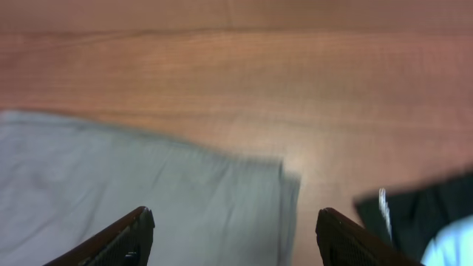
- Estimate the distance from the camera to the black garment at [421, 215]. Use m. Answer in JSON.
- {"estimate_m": 0.282}
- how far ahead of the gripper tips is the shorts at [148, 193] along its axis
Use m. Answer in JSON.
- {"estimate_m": 0.211}
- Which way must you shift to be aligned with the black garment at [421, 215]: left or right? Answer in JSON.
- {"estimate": "right"}
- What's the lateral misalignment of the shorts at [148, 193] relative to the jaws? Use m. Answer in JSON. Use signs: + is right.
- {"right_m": -0.127}
